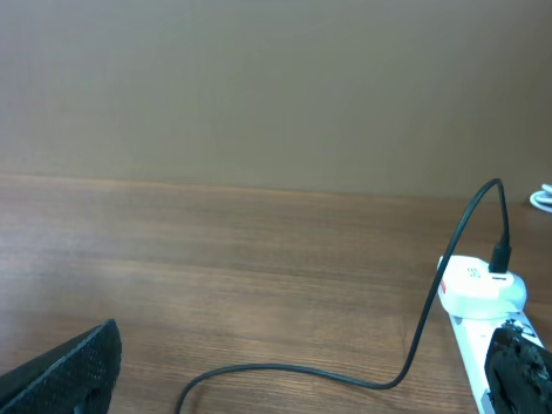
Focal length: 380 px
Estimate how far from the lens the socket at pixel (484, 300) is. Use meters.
0.311 m
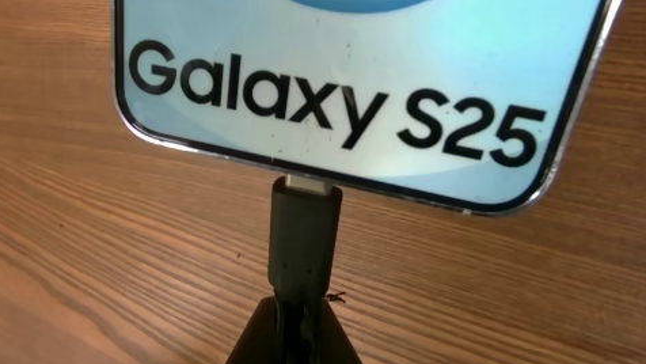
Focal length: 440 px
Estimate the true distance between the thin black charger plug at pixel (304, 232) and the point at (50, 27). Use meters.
0.412 m
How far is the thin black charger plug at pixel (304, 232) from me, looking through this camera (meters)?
0.080 m
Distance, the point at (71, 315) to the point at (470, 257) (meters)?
0.359 m
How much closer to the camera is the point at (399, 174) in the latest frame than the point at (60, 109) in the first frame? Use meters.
0.580 m
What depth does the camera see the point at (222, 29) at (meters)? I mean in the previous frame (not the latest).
0.553 m
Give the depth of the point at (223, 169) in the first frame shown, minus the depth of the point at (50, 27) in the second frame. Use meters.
0.275 m
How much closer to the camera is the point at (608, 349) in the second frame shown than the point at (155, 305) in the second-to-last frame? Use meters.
0.162 m
